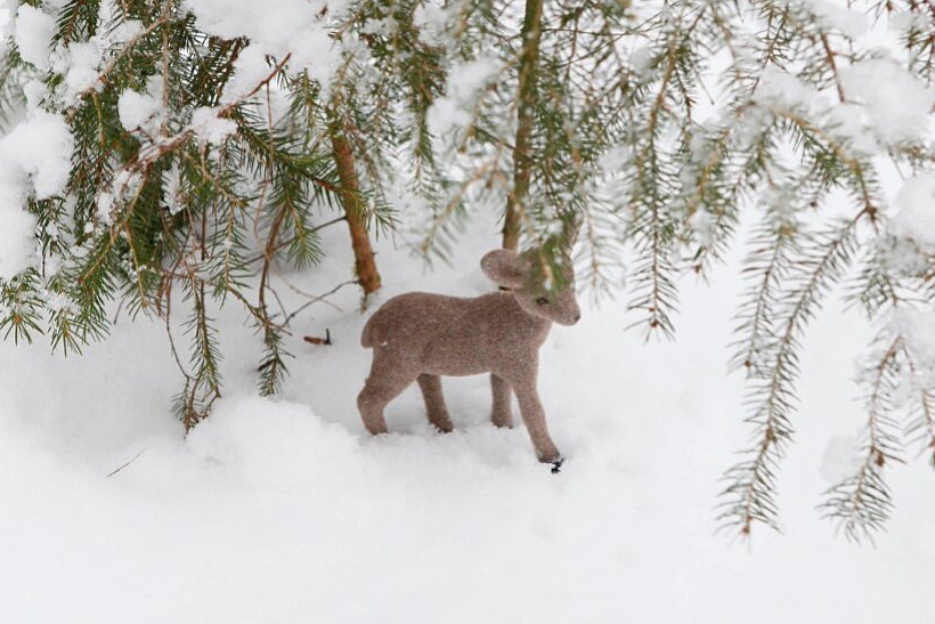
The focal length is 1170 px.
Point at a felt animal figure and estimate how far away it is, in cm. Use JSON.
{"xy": [470, 345], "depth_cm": 61.6}
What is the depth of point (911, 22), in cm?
49.0
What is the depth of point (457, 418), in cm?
70.9
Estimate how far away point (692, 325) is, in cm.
77.7
